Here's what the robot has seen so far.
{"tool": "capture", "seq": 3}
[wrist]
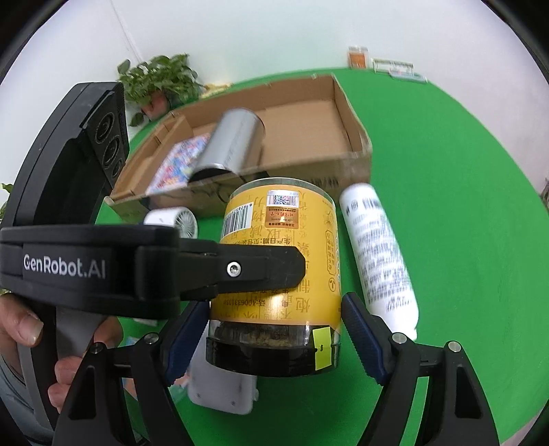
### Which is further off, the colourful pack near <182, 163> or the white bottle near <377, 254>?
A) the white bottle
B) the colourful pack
B

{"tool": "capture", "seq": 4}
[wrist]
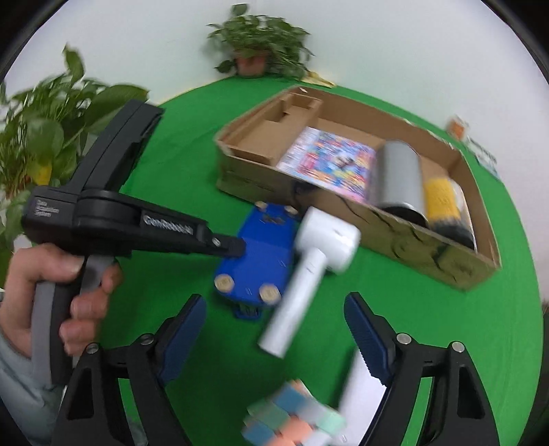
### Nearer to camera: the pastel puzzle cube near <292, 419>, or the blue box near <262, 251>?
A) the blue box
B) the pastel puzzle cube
B

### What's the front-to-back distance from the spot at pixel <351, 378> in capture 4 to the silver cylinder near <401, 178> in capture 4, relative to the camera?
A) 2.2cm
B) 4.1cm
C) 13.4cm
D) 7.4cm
D

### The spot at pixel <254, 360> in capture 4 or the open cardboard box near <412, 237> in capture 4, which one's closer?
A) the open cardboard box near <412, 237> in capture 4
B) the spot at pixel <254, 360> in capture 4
B

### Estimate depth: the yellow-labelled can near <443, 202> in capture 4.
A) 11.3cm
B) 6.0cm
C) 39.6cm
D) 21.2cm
D

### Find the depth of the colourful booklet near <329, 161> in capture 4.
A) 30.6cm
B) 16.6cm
A

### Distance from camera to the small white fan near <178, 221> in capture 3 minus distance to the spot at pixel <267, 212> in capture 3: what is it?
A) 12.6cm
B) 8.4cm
A

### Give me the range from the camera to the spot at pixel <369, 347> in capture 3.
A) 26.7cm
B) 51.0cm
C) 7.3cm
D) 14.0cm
C

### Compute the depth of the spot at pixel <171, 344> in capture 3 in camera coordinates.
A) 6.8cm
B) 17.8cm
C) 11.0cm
A

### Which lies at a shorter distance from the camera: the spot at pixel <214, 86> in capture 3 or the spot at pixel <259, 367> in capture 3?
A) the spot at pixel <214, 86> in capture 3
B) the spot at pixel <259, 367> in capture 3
B

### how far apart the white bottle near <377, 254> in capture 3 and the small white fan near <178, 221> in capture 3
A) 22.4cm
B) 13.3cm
A

